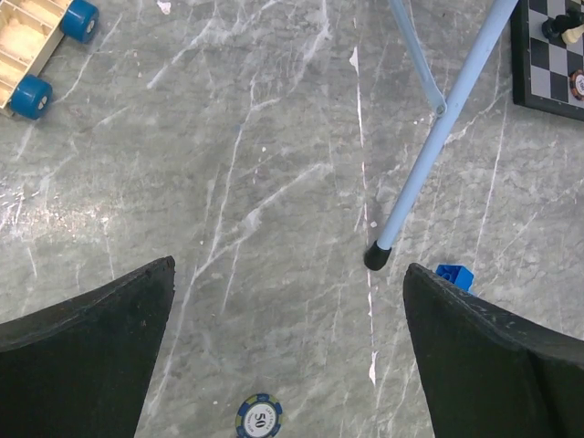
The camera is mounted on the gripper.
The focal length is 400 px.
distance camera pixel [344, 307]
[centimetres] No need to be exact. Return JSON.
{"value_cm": 36}
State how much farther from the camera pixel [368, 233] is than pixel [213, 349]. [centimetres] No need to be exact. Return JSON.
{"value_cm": 6}
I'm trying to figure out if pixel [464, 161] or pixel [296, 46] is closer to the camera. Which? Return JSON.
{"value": "pixel [296, 46]"}
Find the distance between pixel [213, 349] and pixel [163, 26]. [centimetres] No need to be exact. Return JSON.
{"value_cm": 26}
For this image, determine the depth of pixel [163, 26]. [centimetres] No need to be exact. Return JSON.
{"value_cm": 31}
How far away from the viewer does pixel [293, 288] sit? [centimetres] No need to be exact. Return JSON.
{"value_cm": 34}
